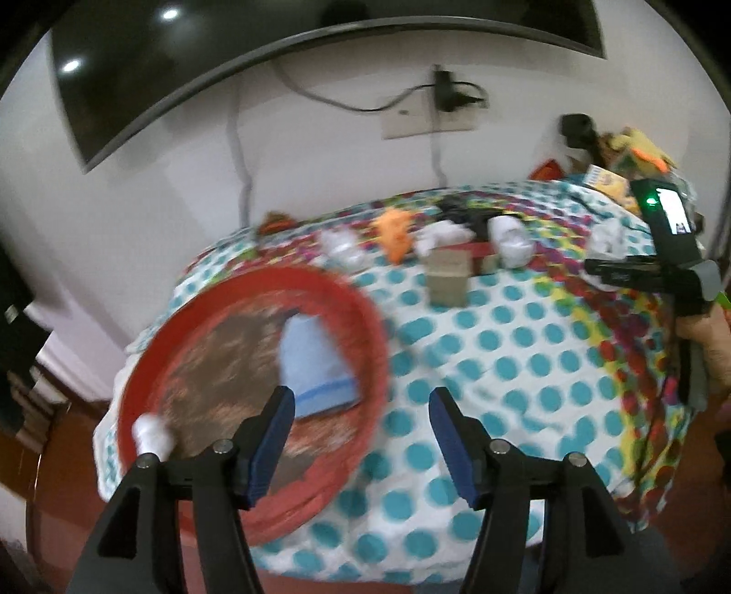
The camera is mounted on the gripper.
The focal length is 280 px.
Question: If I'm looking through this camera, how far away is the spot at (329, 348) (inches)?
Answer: The spot at (329, 348) sits about 9.5 inches away.

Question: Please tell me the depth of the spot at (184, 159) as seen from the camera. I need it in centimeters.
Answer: Roughly 38.4 centimeters from the viewpoint.

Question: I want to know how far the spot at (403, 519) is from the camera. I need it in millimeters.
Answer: Approximately 159 millimeters.

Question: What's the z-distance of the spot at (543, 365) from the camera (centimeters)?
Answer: Maybe 21.3 centimeters.

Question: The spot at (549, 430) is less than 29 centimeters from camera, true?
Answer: Yes.

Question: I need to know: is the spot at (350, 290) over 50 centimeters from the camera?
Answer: No.

